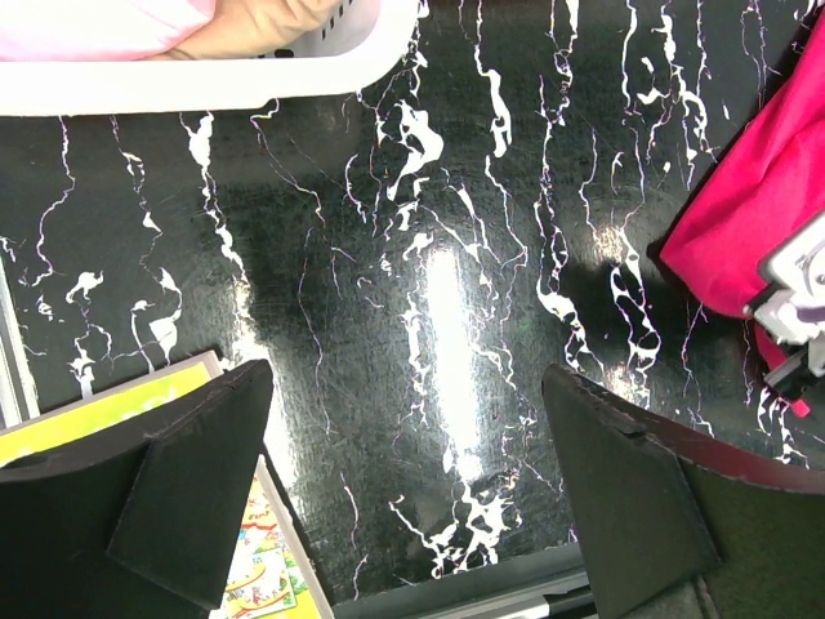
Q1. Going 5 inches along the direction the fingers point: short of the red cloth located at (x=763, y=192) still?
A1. yes

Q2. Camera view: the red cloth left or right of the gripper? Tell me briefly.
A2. Easy: right.

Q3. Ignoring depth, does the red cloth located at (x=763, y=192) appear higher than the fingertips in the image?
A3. Yes.

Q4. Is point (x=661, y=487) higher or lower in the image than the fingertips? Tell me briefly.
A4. Point (x=661, y=487) is lower in the image.

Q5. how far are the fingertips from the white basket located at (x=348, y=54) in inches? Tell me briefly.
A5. My estimate: 5.1 inches.

